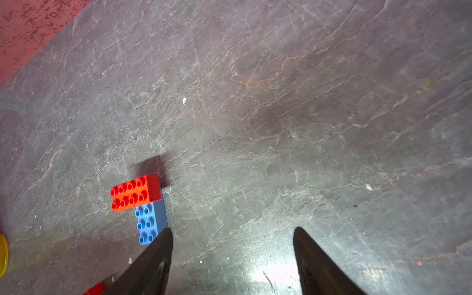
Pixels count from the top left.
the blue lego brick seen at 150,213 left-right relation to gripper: Left
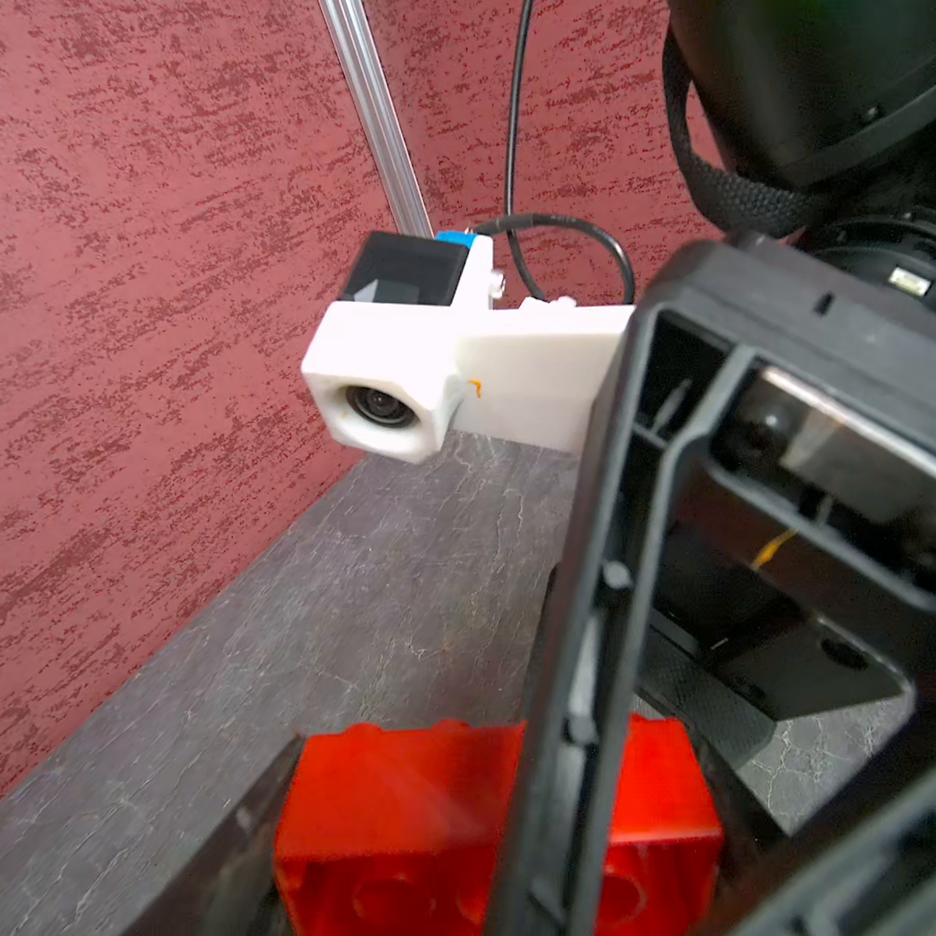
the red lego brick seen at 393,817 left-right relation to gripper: Left
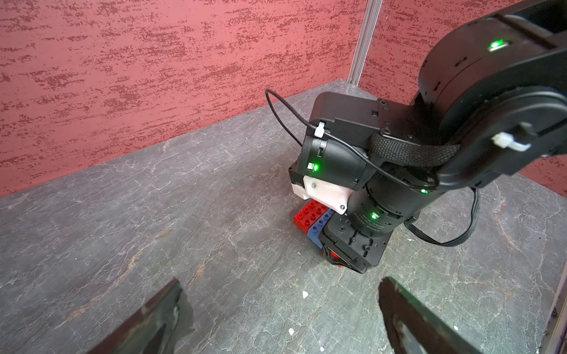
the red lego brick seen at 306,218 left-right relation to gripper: Right
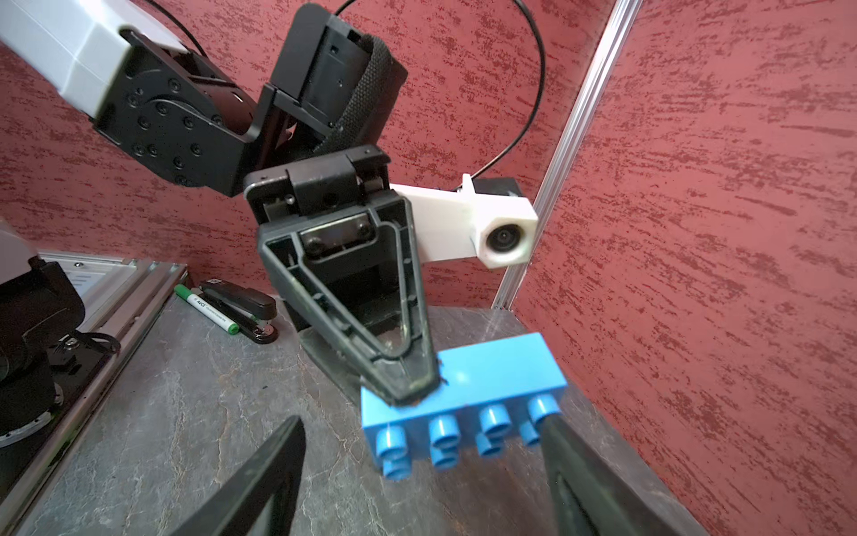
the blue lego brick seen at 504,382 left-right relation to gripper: Right
